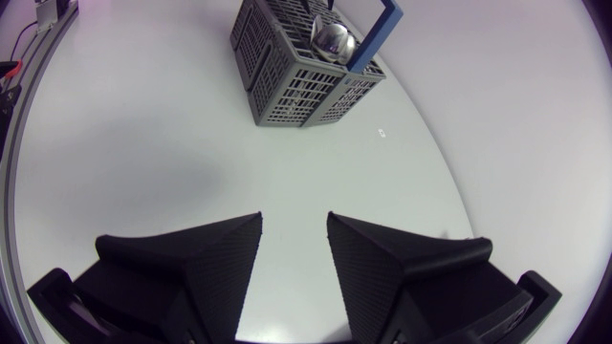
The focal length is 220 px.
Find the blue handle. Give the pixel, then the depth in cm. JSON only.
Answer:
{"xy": [376, 35], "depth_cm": 17.7}

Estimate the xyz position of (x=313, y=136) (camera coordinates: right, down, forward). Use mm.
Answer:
(23, -37, 316)

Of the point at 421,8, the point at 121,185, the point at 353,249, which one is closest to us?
the point at 353,249

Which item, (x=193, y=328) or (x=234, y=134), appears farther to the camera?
(x=234, y=134)

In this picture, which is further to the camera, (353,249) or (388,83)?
(388,83)

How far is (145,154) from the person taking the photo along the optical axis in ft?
0.633

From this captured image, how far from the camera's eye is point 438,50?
0.478 meters

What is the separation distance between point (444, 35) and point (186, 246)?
28.34 inches

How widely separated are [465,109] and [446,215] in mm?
299

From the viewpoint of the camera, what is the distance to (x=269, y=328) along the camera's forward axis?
0.558ft

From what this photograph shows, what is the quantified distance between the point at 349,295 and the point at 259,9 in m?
0.314

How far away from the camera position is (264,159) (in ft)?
0.855

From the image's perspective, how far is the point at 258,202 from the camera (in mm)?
232

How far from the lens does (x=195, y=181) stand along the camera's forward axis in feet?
0.687

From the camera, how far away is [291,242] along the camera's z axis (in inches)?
8.93

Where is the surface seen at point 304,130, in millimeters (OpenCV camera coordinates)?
(10, -44, 312)

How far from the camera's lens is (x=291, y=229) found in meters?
0.234

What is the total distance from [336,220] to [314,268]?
0.144 m
